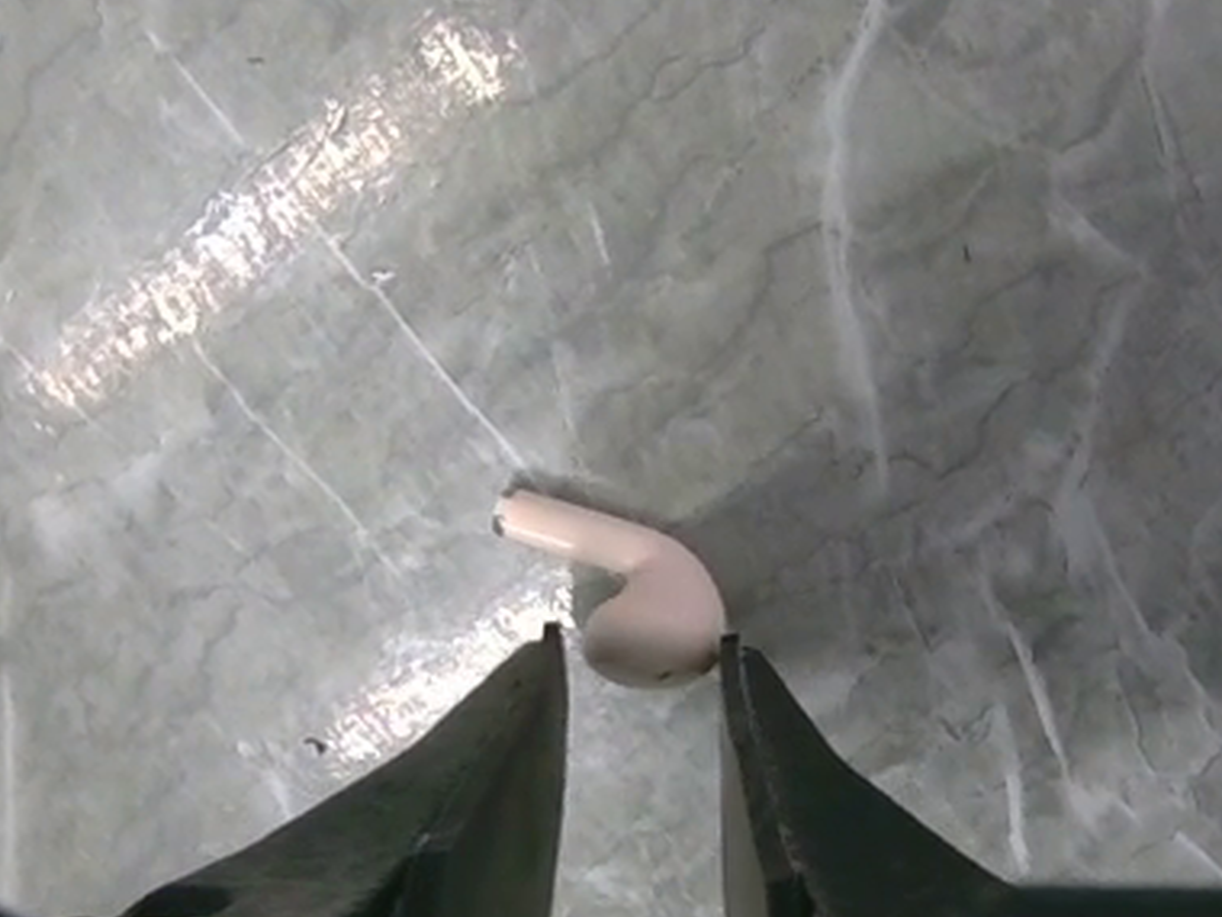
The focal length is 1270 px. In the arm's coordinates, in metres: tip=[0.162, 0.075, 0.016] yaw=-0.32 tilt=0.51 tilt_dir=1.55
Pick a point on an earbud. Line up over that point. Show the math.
Earbud: at (654, 632)
Going straight down, the gripper lands at: (653, 632)
Error right in the image ≈ 0.000 m
Error up in the image ≈ 0.000 m
Image right, in the arm's axes = (cos(yaw), sin(yaw)) = (cos(-0.32), sin(-0.32)) = (0.949, -0.315)
Image up, in the arm's axes = (-sin(yaw), cos(yaw)) = (0.315, 0.949)
Move = error right · image right + error up · image up = 0.000 · (0.949, -0.315) + 0.000 · (0.315, 0.949) = (0.000, 0.000) m
Goal = tip + move = (0.162, 0.075) + (0.000, 0.000) = (0.162, 0.075) m
Distance to move = √(0.000² + 0.000²) = 0.000 m
Already lined up (within 0.02 m)? 0.000 < 0.02, so yes
